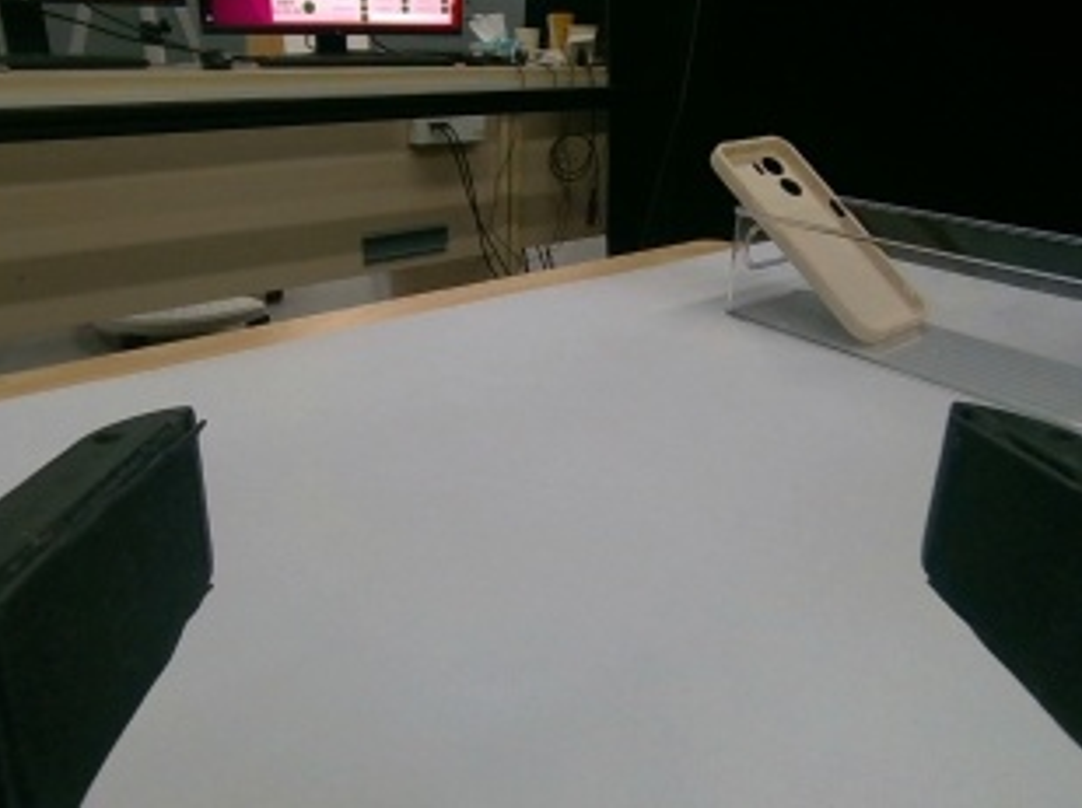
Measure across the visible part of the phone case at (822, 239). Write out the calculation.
True size ~ 17.3 cm
Opposite edges: (740, 141), (902, 334)
Size in pixels = sqrt((902 - 740)**2 + (334 - 141)**2) = 252 px
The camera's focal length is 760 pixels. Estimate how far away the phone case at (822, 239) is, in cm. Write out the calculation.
Depth = focal length * true size / size in pixels = 760 * 17.3 / 252 = 52.2 cm
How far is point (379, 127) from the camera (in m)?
1.552
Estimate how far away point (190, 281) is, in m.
1.460
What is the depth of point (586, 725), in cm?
20.8
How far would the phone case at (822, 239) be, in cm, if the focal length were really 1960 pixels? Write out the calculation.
Depth = focal length * true size / size in pixels = 1960 * 17.3 / 252 = 134.6 cm
